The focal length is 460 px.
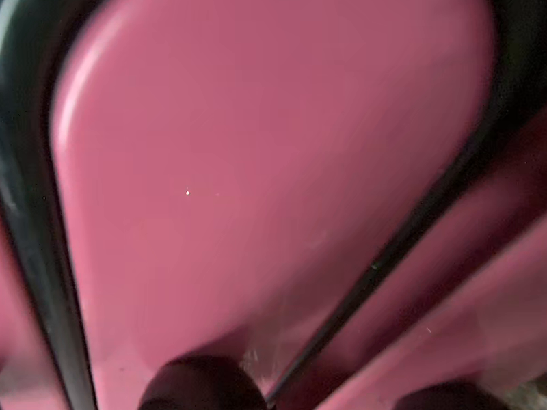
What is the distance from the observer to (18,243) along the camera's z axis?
5.7cm

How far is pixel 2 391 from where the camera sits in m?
0.10

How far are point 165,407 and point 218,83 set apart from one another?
0.219 ft

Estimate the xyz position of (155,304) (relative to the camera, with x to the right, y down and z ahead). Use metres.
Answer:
(-0.020, 0.016, 0.075)

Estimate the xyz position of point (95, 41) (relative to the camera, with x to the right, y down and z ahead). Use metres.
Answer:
(-0.017, -0.014, 0.043)

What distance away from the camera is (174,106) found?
0.157ft

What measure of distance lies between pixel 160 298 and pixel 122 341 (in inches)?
0.73

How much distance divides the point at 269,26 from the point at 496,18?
0.02m

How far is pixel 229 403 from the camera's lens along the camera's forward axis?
0.294 ft

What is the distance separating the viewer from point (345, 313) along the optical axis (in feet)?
0.31

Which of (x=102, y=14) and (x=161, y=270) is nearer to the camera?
(x=102, y=14)

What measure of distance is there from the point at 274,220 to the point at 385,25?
0.96 inches

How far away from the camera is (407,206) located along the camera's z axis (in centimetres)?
6.8

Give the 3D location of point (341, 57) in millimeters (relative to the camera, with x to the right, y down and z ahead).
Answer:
(6, -13, 50)

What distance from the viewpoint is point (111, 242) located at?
5.8cm

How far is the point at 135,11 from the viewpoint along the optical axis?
0.04 m

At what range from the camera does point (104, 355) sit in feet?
0.29

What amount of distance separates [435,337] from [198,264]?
0.160 ft

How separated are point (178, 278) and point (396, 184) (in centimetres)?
3.3
